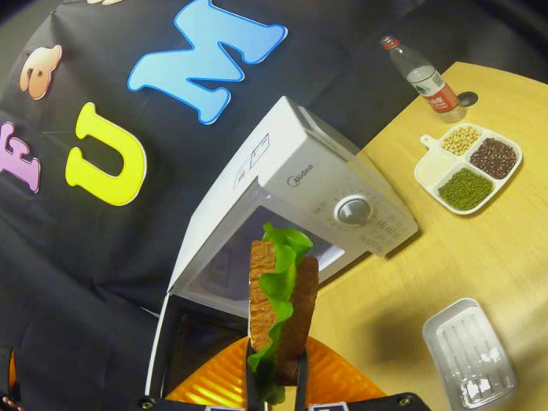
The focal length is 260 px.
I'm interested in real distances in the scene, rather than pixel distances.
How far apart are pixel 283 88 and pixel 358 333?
23.24 inches

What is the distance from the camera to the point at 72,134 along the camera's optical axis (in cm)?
53.3

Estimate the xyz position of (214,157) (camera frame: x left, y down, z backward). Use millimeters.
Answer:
(153, -143, -630)

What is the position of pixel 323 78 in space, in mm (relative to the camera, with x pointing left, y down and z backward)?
(-117, -348, -524)

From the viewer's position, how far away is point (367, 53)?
47.5 centimetres

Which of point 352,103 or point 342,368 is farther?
point 352,103

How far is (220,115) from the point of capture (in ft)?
1.882

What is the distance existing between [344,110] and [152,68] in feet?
1.615

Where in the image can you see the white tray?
(468, 355)

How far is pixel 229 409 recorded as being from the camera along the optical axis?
52 millimetres

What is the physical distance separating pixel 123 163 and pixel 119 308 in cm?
62.2

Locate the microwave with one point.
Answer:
(309,188)

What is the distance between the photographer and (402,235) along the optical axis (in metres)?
0.326

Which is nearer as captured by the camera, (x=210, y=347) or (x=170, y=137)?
(x=210, y=347)

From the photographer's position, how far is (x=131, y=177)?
24.56 inches

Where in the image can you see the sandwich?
[281,302]

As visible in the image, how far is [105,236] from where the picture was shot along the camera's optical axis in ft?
2.380

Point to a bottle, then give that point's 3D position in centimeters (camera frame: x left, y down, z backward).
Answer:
[425,79], at (-26.6, -26.4, -33.2)

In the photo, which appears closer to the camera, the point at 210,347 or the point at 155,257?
the point at 210,347

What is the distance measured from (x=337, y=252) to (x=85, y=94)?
77.6 centimetres

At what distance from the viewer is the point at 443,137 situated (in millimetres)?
368
